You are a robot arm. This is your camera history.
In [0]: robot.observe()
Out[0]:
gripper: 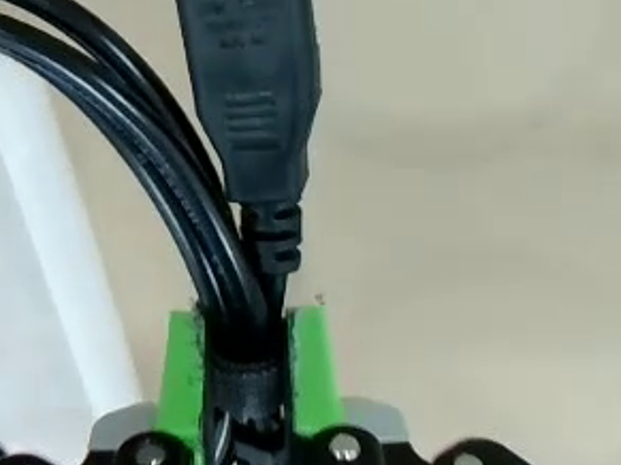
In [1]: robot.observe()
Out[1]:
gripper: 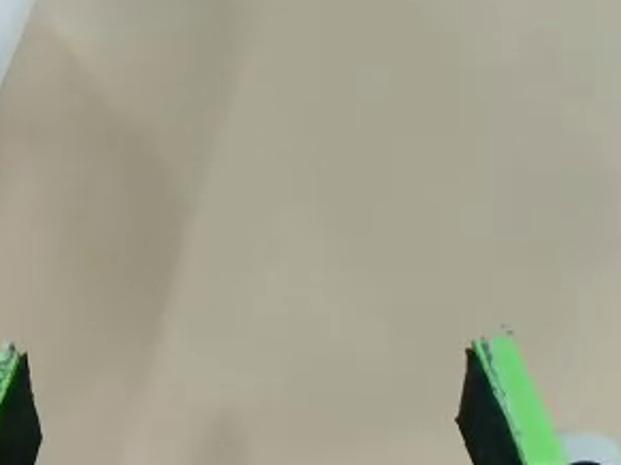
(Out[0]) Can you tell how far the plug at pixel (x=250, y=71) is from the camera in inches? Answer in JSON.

{"estimate_in": 4.7}

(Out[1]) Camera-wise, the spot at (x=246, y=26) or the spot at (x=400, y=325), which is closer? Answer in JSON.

{"estimate": "spot at (x=400, y=325)"}

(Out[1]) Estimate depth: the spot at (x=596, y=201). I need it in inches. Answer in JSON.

{"estimate_in": 13.2}

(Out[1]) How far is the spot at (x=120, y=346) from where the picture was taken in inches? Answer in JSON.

{"estimate_in": 12.1}

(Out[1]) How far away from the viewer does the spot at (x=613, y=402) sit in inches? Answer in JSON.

{"estimate_in": 11.8}

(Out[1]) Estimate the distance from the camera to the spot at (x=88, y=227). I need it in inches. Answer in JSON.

{"estimate_in": 12.9}

